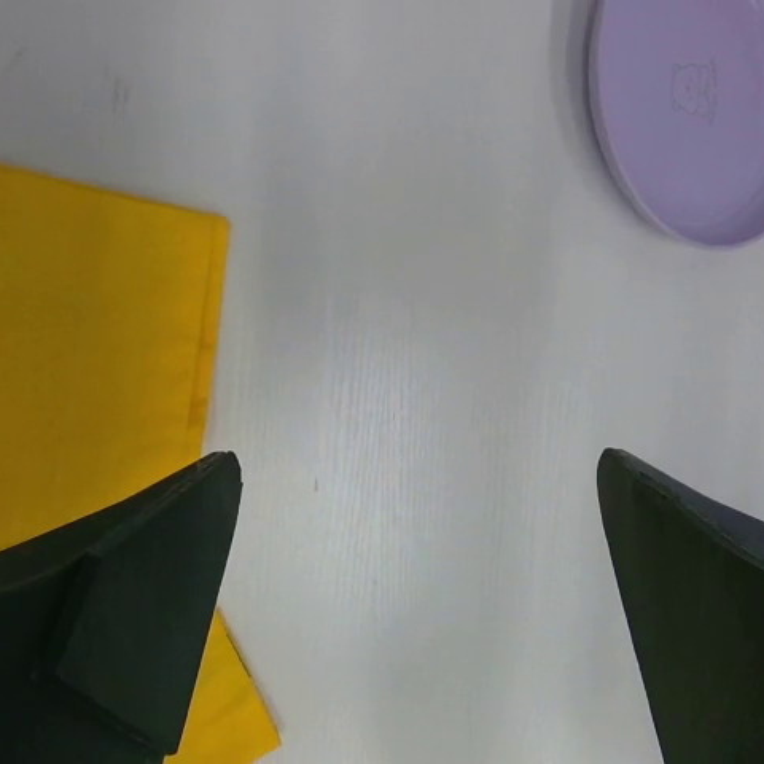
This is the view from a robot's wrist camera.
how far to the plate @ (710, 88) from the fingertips About 375 mm
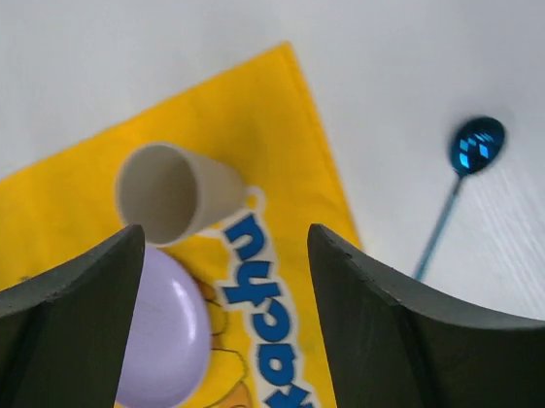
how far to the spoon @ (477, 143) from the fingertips About 273 mm
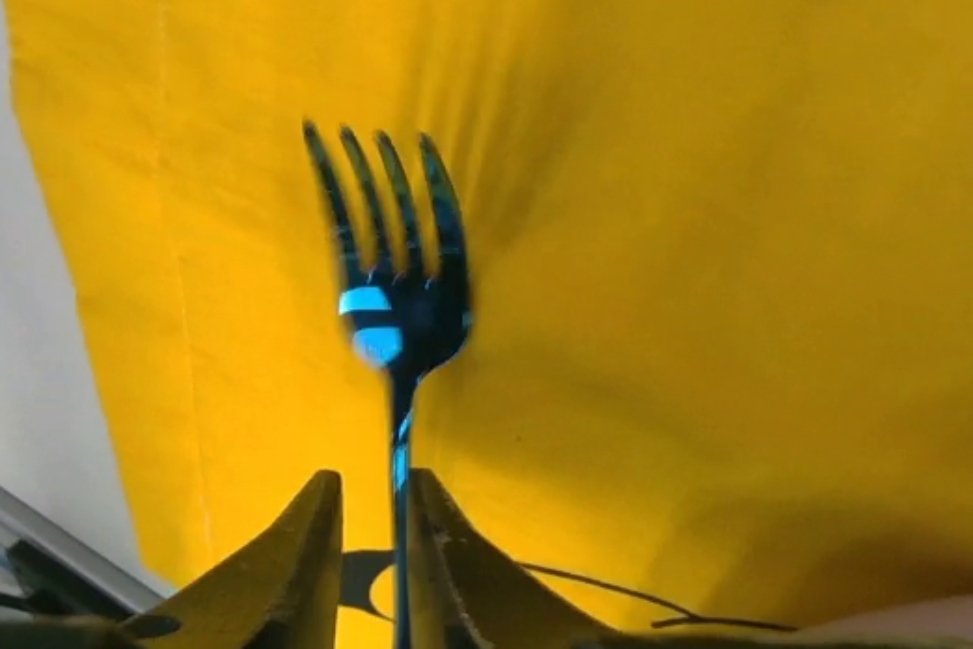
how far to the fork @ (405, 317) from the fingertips About 37 mm
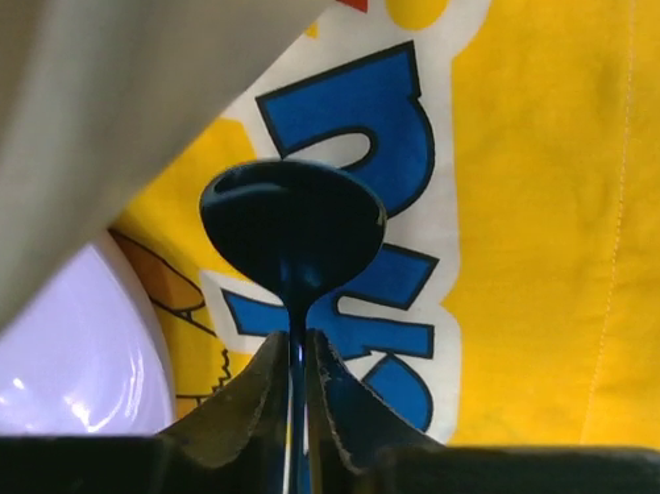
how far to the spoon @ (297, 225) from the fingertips About 43 mm
